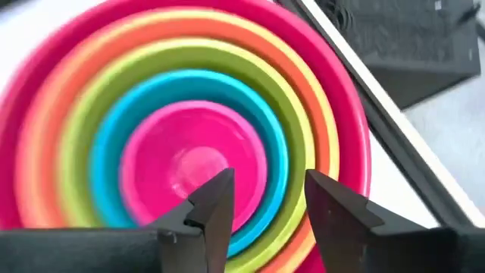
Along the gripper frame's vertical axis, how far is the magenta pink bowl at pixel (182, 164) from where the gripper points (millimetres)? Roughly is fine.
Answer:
Down 49 mm
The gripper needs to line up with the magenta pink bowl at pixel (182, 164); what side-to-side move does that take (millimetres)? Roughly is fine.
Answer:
Left 68 mm
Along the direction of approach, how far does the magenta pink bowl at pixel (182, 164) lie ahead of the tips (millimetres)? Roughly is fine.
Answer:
113 mm
